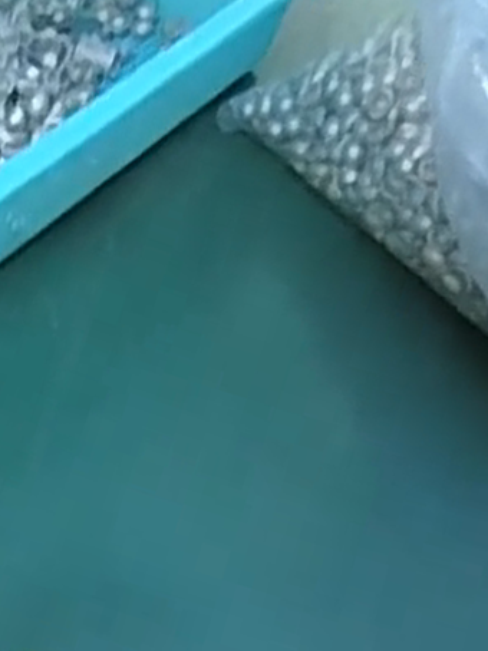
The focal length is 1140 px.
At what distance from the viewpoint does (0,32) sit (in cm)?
51.7

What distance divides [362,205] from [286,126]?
5.3cm

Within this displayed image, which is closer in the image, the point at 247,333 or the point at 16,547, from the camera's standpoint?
the point at 16,547

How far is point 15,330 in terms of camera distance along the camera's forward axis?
0.42 m

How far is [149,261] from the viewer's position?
454mm

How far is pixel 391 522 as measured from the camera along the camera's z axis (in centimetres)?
37.8

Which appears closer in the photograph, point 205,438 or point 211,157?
point 205,438

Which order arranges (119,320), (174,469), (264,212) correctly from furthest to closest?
1. (264,212)
2. (119,320)
3. (174,469)

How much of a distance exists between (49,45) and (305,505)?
257 mm

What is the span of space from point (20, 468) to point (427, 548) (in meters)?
0.14

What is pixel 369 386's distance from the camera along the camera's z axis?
16.41 inches

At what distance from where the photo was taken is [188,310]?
0.44 m

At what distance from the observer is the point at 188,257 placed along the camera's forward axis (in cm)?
45.7

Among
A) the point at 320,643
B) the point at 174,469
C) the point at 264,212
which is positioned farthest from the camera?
the point at 264,212

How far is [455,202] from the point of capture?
0.41 m

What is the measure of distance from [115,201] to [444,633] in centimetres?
22.1

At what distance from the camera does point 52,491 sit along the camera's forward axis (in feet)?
1.23

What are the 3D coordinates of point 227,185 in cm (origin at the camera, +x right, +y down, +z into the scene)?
(-0.7, -5.9, 48.4)

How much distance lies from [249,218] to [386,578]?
0.560 ft

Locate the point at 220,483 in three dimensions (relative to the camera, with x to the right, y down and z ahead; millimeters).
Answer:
(-8, 54, 383)

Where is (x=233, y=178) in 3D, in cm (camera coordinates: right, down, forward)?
(-0.5, -6.2, 48.7)

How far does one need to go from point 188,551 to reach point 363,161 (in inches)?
6.80

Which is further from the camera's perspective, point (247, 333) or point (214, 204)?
point (214, 204)
